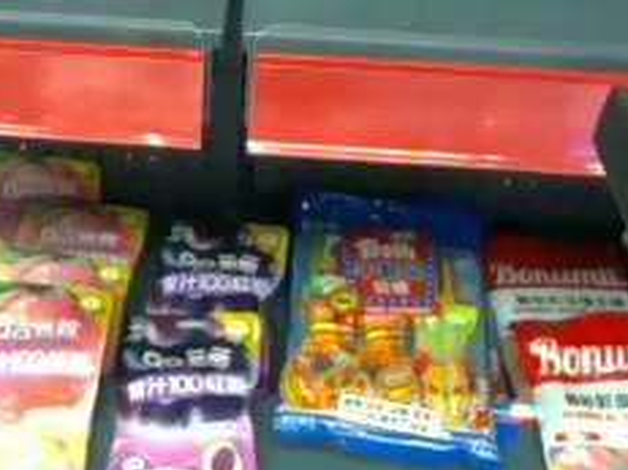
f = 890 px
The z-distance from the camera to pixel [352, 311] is 72.9 cm.
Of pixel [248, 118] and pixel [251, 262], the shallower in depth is pixel [248, 118].
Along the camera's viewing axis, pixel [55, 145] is 79.3 cm out.
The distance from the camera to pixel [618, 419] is 70.6 cm.
